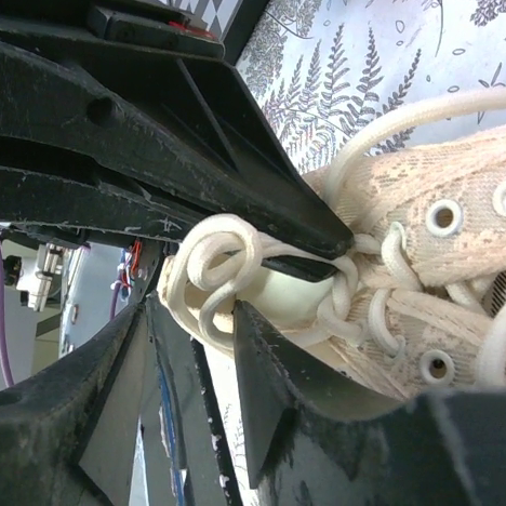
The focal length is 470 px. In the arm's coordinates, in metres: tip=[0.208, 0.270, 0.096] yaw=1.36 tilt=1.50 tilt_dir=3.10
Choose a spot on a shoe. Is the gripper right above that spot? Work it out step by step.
Shoe: pixel (494, 216)
Where the gripper would land: (189, 309)
Offset right in the picture ~ 0.078 m
Offset up in the picture ~ -0.003 m
Picture right, in the arm's axes = (cos(yaw), sin(yaw)) = (cos(1.36), sin(1.36)) = (0.209, 0.978)
Picture up, in the arm's axes = (-sin(yaw), cos(yaw)) = (-0.978, 0.209)
Move = offset right * picture right + offset up * picture up = 0.078 * (0.209, 0.978) + (-0.003) * (-0.978, 0.209) = (0.019, 0.076) m
Goal = tip + move = (0.208, 0.270) + (0.019, 0.076) = (0.227, 0.346) m
Length of the move = sqrt(0.019**2 + 0.076**2) = 0.078 m
Lined up (within 0.02 m)? 0.078 >= 0.02, so no
